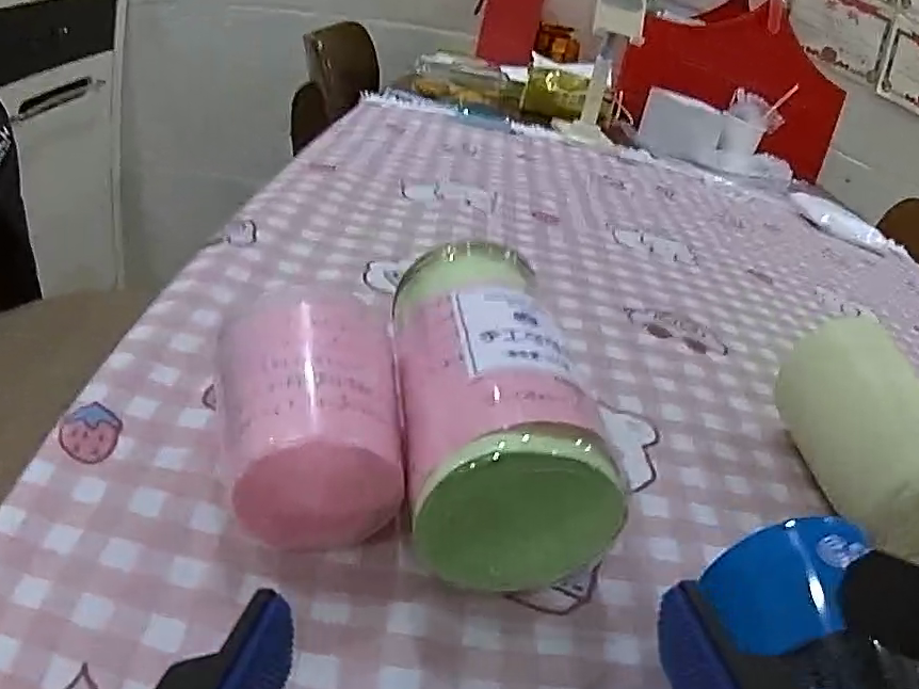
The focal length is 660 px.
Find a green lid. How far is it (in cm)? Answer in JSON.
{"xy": [511, 441], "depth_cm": 17.8}
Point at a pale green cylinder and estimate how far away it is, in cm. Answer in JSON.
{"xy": [873, 430], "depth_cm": 25.0}
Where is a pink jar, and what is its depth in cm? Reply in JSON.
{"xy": [308, 430], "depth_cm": 18.1}
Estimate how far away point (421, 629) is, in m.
0.20
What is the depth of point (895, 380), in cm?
26.0
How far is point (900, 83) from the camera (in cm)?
109.8
